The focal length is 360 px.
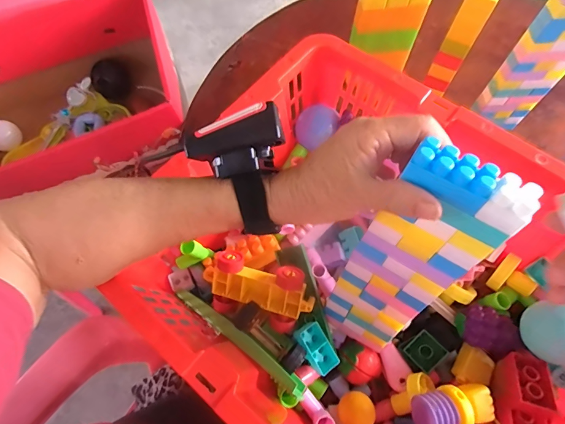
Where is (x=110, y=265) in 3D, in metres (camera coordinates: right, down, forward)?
(-0.129, 0.040, 0.265)

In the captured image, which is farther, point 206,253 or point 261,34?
point 261,34

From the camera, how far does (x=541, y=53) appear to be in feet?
1.38

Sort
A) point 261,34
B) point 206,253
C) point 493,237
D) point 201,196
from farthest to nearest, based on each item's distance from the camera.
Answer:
point 261,34
point 206,253
point 201,196
point 493,237

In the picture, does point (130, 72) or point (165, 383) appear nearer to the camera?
point (165, 383)

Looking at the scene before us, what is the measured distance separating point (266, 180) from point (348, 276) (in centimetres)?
12.4

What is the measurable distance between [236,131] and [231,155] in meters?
0.02

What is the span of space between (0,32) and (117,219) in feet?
1.80

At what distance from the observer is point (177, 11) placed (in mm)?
1356

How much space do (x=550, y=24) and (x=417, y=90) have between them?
6.08 inches

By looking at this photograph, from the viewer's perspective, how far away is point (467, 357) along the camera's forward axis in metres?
0.37

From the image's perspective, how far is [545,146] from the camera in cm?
53.7

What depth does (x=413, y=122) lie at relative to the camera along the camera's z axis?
22.8cm

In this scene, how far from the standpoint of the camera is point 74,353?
38.2cm

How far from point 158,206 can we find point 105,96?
54.8 centimetres

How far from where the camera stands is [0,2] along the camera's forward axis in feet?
1.93

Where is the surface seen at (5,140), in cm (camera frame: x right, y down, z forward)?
(-51.9, -13.4, 66.1)

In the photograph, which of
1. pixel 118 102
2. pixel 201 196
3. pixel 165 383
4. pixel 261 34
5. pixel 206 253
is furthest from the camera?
pixel 118 102

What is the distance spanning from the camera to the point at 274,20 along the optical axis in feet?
2.12

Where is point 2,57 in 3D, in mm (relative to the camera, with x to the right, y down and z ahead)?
(-479, -264, 605)

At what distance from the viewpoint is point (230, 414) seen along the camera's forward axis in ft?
0.84

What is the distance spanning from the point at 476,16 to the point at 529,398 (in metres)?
0.39

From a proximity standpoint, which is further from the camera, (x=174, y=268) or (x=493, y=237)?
(x=174, y=268)
